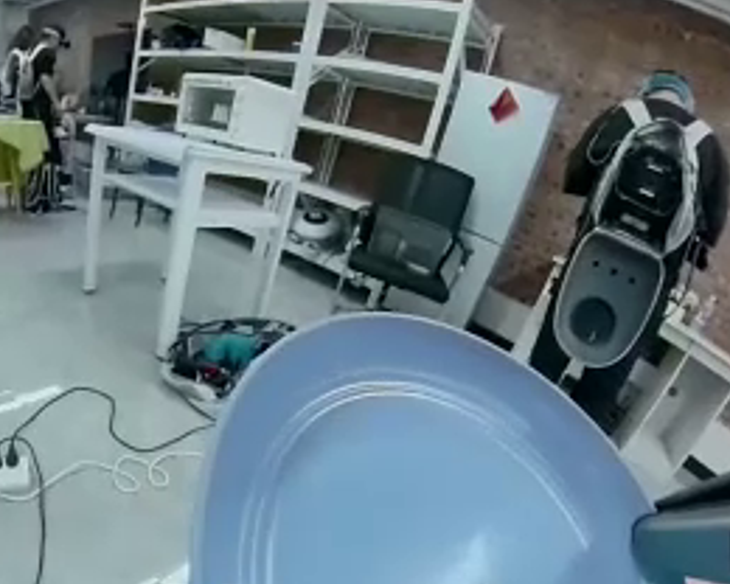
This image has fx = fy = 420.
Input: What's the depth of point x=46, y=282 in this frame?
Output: 1.65 m
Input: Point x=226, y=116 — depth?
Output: 1.55 m
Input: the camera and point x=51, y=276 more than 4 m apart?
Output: no
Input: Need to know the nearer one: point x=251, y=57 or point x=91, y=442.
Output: point x=91, y=442
